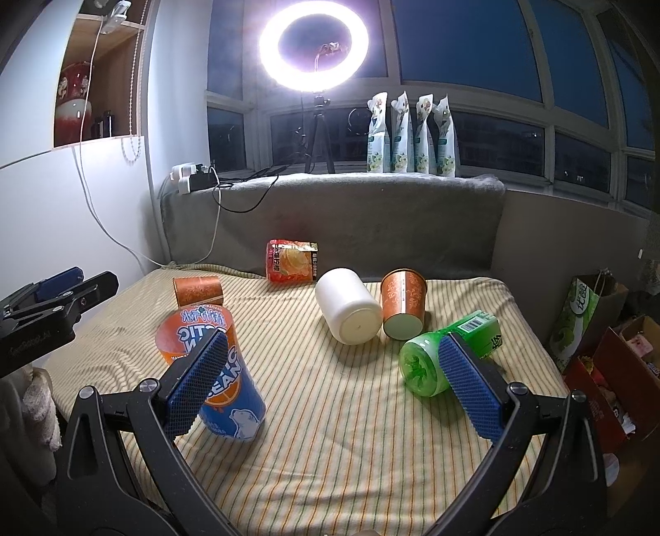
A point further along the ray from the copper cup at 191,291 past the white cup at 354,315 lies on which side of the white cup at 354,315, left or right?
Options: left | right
right
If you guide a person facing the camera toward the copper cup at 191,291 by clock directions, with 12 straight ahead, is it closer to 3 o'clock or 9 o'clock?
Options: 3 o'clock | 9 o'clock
3 o'clock
